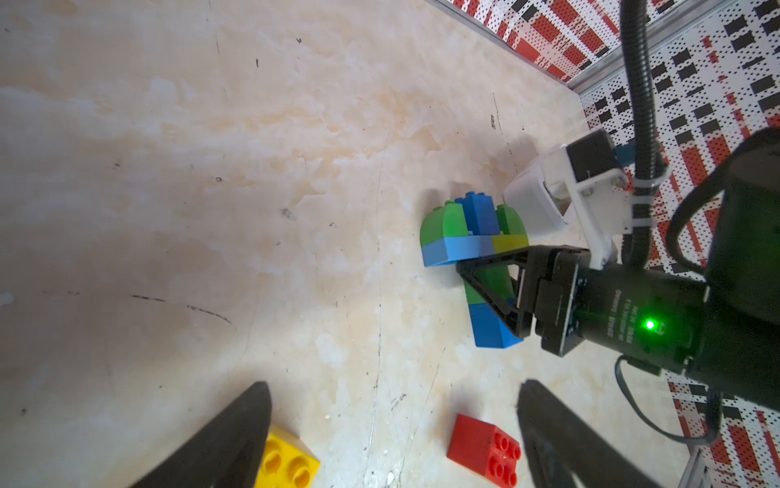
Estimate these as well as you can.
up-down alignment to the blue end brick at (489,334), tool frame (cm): 9.9 down
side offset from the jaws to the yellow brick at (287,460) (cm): 5.0 to the left
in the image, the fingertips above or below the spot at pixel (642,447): above
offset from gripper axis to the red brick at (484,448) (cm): 6.6 to the right, 12.8 down
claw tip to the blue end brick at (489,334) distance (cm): 18.5
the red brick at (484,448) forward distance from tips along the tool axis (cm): 5.2
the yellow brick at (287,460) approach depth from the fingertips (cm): 0.8
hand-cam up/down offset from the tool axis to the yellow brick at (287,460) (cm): 5.4 down
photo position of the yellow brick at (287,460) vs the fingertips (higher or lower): lower
